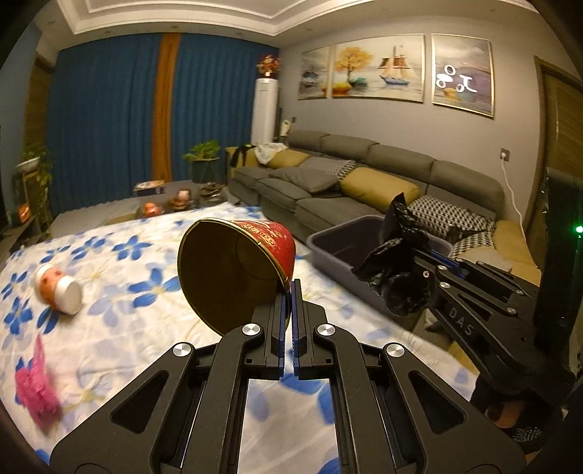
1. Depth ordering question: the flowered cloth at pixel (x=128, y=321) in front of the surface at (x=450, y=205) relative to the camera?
Yes.
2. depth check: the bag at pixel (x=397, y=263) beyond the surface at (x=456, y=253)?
No.
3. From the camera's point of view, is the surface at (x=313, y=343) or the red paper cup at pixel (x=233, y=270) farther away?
The red paper cup at pixel (x=233, y=270) is further away.
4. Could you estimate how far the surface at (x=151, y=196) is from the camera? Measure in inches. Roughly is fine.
The depth is 54 inches.
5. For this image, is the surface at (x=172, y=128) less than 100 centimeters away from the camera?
No.
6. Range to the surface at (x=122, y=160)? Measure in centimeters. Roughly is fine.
About 224 centimeters.
